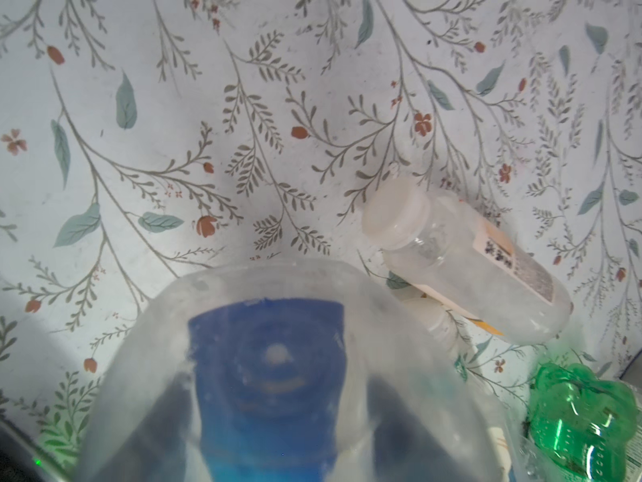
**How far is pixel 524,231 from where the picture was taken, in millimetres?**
Somewhere near 265 millimetres.

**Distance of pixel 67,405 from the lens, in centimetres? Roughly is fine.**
It's roughly 14 centimetres from the lens.

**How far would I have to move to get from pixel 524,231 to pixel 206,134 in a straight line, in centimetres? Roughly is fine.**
Somewhere around 27 centimetres.

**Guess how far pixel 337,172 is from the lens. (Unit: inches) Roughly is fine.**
It's 7 inches away.

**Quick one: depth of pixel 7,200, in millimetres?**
The camera is 115 millimetres from pixel 7,200.

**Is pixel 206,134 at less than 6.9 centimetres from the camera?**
no

